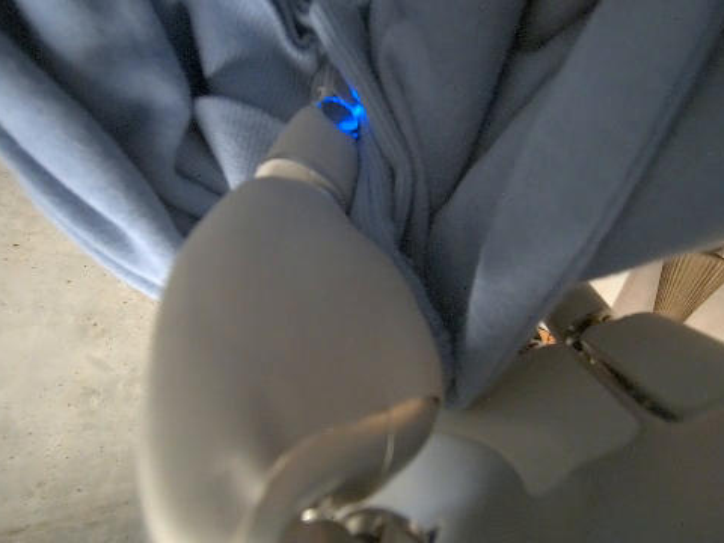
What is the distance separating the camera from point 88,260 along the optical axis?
2.550 feet

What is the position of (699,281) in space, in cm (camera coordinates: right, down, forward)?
(42.2, 1.1, 37.3)

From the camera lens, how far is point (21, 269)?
0.729 m

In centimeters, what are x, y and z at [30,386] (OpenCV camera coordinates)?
(-70.0, 22.9, 80.1)

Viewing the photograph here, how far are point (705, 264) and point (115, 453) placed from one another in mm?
1297

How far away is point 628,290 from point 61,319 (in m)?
1.072

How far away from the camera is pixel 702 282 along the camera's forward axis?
370 mm

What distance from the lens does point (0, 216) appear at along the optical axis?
0.688 meters

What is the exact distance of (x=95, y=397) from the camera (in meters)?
0.878

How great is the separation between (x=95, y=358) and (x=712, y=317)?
3.770ft

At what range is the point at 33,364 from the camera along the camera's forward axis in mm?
790

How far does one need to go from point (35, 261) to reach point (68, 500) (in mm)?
592

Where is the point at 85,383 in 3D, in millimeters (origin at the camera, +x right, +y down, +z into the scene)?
(-635, 242, 856)

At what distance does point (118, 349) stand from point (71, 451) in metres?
0.263

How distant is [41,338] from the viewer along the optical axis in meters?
0.782

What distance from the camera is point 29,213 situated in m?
0.706

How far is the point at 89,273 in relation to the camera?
2.581 feet
